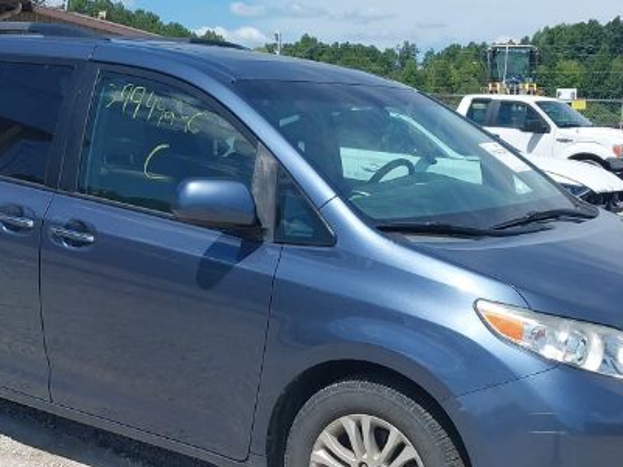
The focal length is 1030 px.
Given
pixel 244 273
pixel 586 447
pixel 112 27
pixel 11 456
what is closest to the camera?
pixel 586 447

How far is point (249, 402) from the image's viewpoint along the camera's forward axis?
378 centimetres

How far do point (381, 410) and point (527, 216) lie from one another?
4.02 ft

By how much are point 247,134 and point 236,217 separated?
16.8 inches

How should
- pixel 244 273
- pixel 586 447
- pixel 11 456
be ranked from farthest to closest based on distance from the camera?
pixel 11 456 → pixel 244 273 → pixel 586 447

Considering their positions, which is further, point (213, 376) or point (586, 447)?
point (213, 376)

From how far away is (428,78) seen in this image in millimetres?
73026

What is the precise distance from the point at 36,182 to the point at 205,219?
107 cm

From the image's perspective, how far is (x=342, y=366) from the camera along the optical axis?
361 cm

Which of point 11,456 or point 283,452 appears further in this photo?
point 11,456

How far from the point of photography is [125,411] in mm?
4148

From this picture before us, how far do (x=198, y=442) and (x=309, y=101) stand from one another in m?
1.46

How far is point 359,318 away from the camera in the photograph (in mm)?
3486

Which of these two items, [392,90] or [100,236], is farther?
[392,90]

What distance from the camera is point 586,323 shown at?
333 cm

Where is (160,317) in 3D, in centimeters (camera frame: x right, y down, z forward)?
(-58, 32, 397)

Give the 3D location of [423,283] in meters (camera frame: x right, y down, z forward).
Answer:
(0.38, 0.17, 3.45)

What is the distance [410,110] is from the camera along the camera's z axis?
4784 mm

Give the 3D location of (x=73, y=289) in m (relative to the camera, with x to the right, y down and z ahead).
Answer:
(-0.96, 0.23, 4.21)

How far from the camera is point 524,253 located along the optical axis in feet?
12.1

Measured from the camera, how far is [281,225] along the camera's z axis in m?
3.79

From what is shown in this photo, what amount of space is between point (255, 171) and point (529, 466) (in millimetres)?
1484

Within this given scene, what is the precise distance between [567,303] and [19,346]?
2371mm
